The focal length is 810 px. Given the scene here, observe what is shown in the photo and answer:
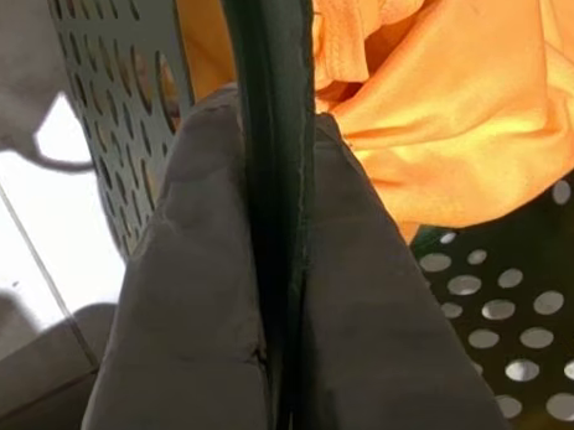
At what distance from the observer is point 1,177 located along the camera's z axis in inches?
18.48

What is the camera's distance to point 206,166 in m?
0.108

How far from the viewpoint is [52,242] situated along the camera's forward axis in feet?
1.601

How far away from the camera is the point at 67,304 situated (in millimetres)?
498
